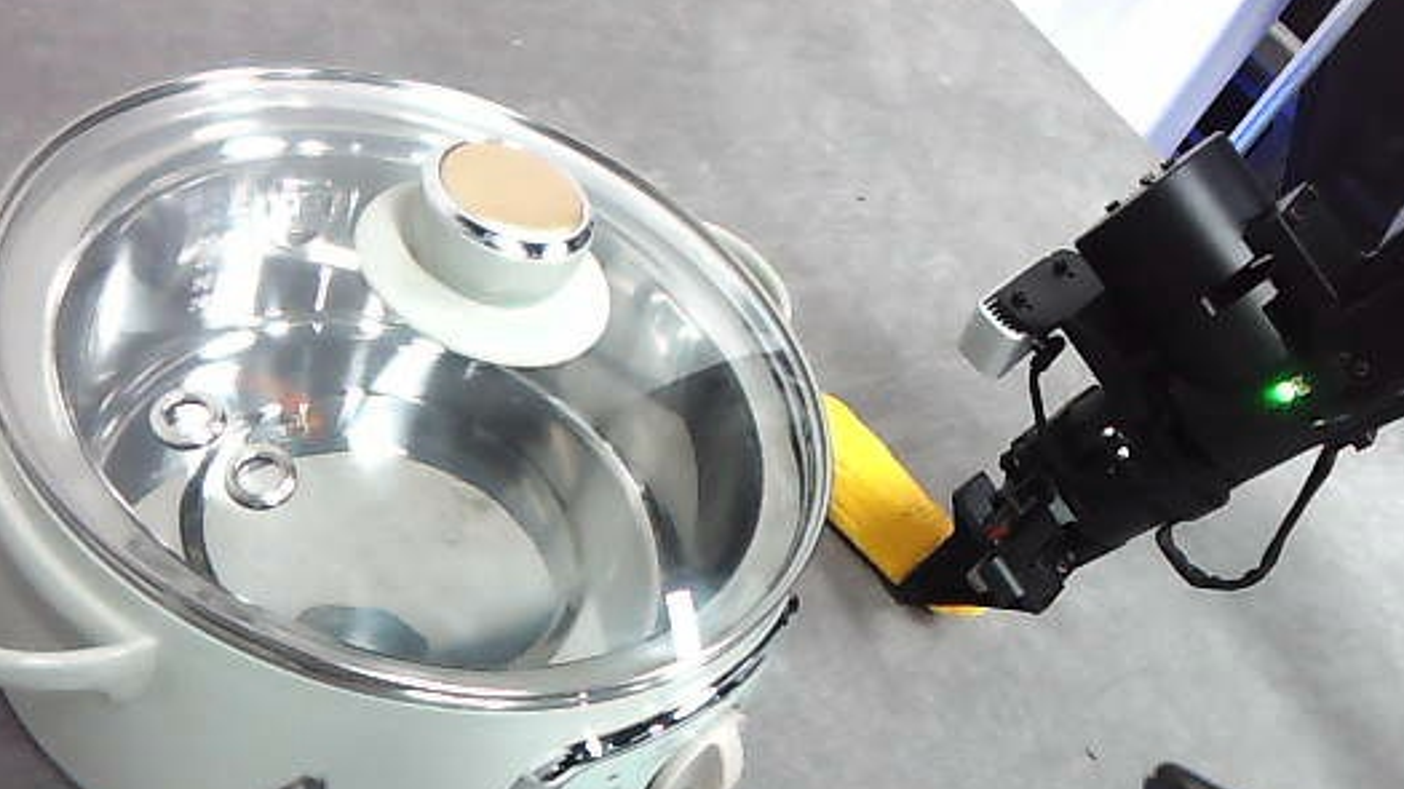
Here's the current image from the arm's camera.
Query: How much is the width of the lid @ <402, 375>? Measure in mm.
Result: Something like 235 millimetres.
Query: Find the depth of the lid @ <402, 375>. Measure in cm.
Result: 45.1 centimetres, roughly.
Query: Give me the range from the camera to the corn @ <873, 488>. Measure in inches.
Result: Somewhere near 21.9 inches.
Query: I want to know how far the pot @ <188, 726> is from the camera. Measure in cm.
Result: Depth: 29.8 centimetres.
